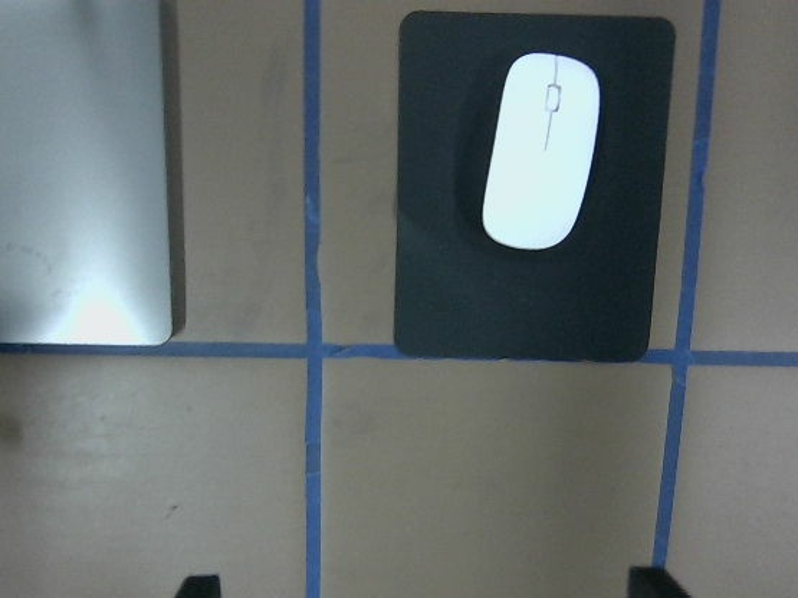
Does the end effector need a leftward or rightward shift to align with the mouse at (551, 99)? Right
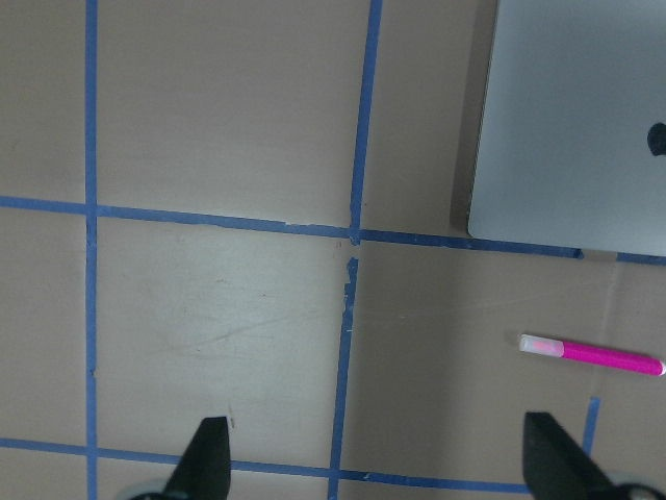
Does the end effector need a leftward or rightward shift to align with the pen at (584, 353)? Right
